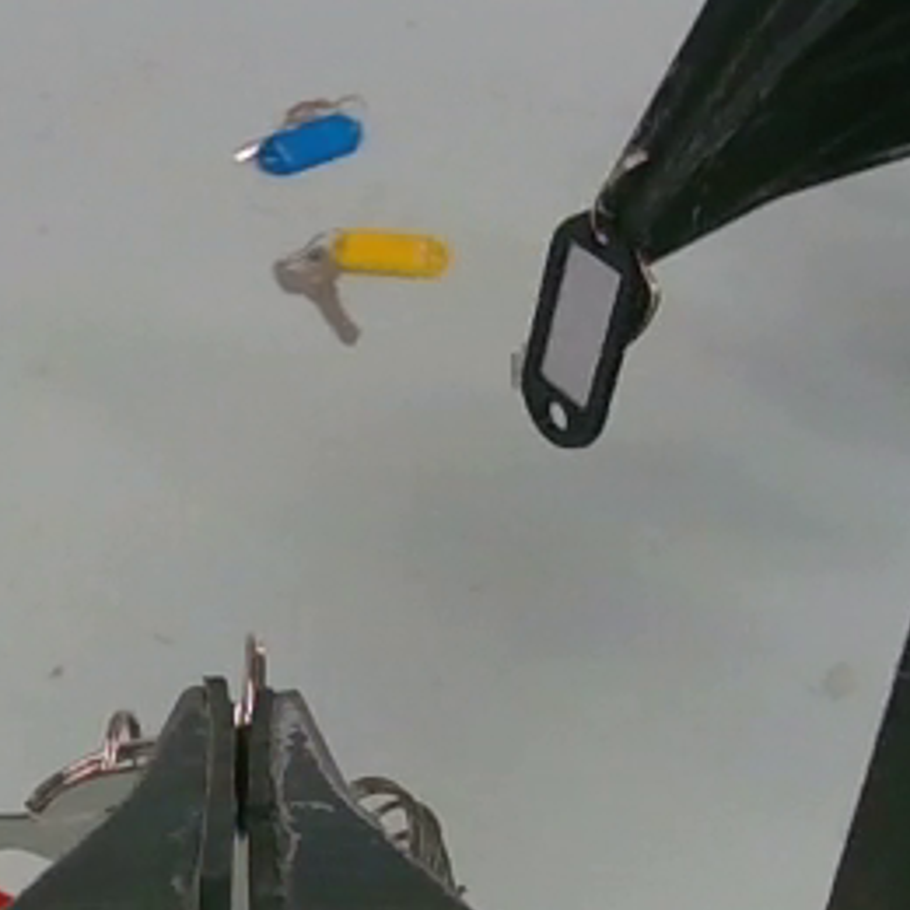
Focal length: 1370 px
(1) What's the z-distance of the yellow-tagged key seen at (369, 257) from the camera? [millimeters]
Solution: The camera is 557 millimeters from the yellow-tagged key seen at (369, 257).
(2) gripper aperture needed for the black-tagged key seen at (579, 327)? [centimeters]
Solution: 1.9 centimeters, roughly.
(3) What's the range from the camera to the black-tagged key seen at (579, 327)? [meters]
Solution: It's roughly 0.256 meters from the lens.
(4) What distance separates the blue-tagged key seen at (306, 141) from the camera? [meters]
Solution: That's 0.598 meters.
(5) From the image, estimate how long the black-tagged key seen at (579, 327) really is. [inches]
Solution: Maybe 1.6 inches.
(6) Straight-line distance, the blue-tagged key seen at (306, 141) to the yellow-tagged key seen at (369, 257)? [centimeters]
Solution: I get 7.6 centimeters.
